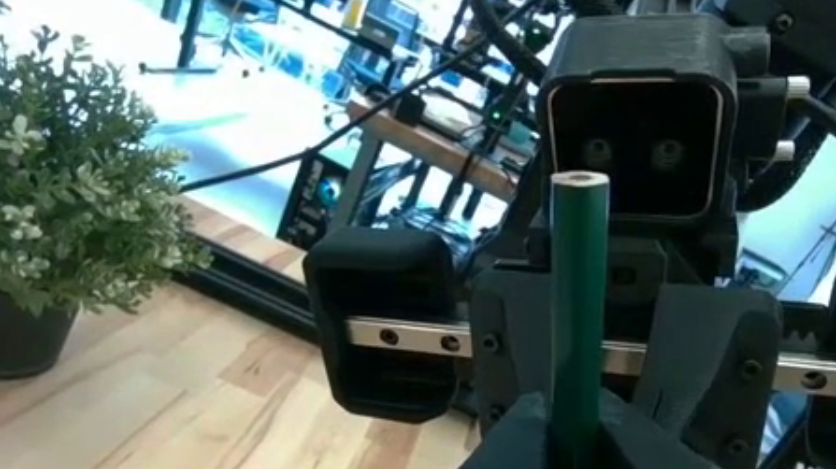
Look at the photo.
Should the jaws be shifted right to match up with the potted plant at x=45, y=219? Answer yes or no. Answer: no
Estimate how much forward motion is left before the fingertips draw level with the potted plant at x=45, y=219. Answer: 22.7 cm
